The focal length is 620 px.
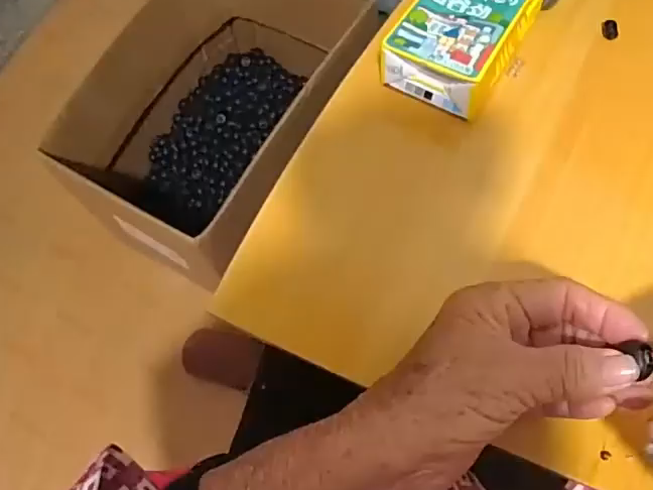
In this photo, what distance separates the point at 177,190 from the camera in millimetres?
904

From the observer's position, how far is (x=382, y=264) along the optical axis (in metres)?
0.339

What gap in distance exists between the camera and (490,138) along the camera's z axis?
0.366 m

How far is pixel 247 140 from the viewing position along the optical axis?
90.7 cm

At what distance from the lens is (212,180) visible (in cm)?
89.9

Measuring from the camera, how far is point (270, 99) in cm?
92.6

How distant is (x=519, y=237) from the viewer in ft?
1.122

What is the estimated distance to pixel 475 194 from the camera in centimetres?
35.5

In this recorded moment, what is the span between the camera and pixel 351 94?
381mm
